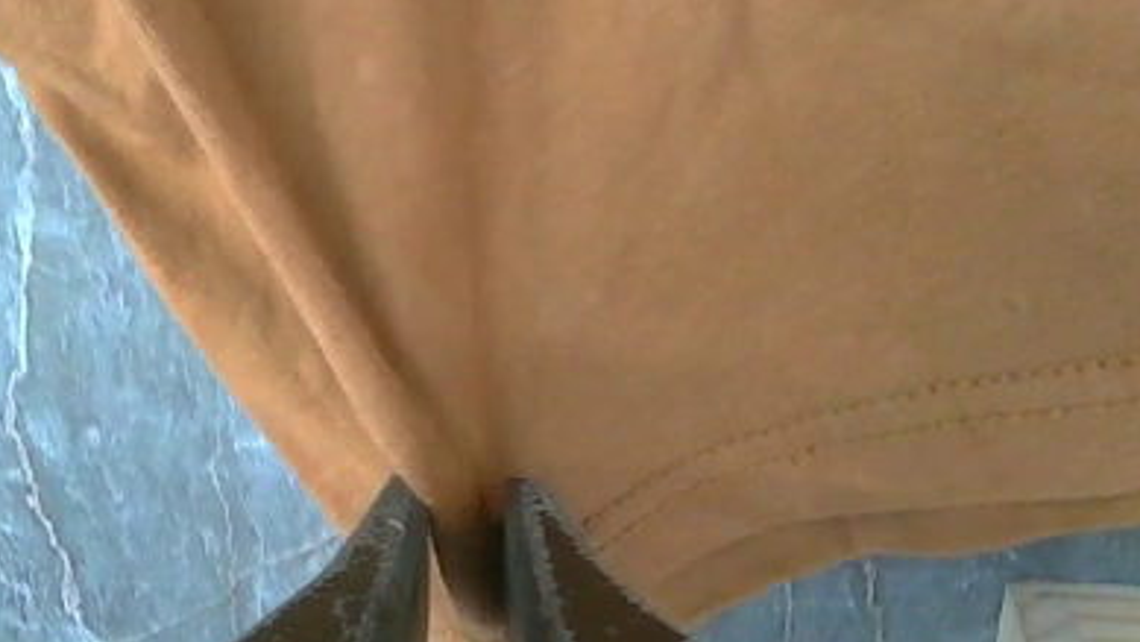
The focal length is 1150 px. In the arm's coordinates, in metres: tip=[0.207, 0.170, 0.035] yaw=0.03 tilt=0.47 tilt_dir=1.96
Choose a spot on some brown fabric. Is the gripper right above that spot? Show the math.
Brown fabric: pixel (816, 107)
Going straight down, the gripper lands at: (474, 488)
Error right in the image ≈ 0.041 m
Error up in the image ≈ 0.051 m
Image right, in the arm's axes = (cos(yaw), sin(yaw)) = (cos(0.03), sin(0.03)) = (1.000, 0.030)
Image up, in the arm's axes = (-sin(yaw), cos(yaw)) = (-0.030, 1.000)
Move = error right × image right + error up × image up = 0.041 × (1.000, 0.030) + 0.051 × (-0.030, 1.000) = (0.039, 0.052) m
Target = tip + move = (0.207, 0.170) + (0.039, 0.052) = (0.246, 0.222) m
Distance to move = √(0.039² + 0.052²) = 0.065 m
Lined up (within 0.02 m)? 0.065 ≥ 0.02, so no
